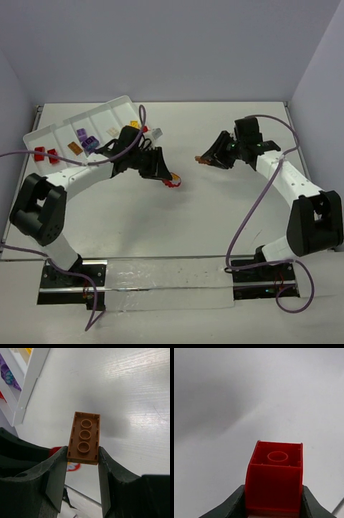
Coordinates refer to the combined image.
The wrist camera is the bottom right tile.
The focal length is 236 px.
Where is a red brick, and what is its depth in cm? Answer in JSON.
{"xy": [274, 477], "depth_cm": 12.6}
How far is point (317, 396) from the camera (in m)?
0.31
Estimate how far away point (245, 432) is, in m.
0.25
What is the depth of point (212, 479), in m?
0.24
